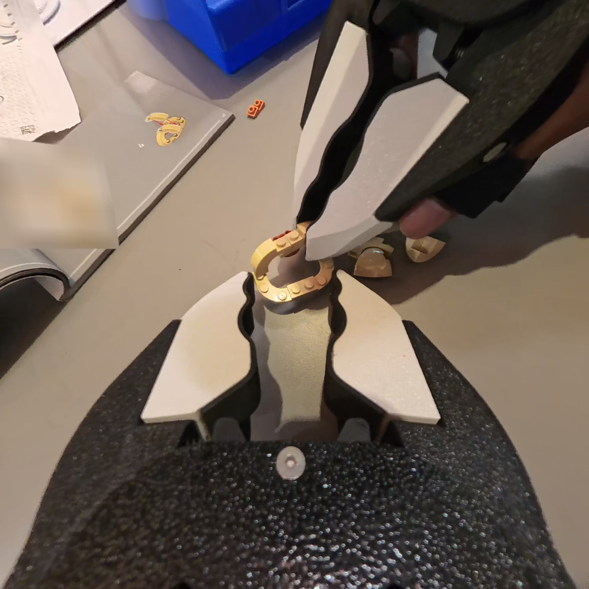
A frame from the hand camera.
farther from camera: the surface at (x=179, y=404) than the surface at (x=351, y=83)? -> Nope.
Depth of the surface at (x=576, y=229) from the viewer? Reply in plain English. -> Estimated at 14.8 centimetres.
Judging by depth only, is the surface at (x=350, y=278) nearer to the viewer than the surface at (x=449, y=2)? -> Nope.
